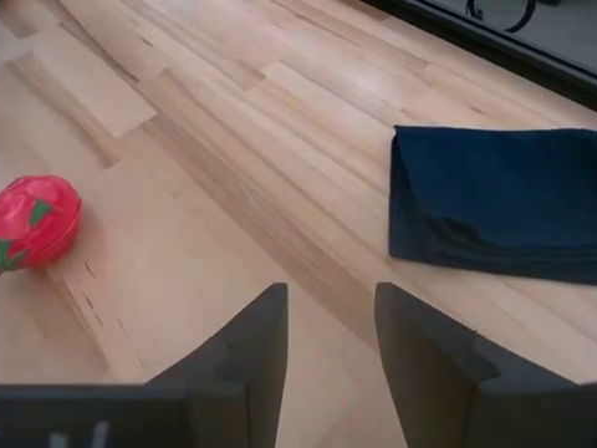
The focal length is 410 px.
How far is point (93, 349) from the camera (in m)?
0.23
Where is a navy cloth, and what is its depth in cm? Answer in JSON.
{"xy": [566, 204], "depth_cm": 26.0}
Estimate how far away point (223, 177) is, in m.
0.30
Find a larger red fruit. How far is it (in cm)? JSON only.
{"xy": [30, 217], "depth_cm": 23.2}
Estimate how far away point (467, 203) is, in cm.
25.4
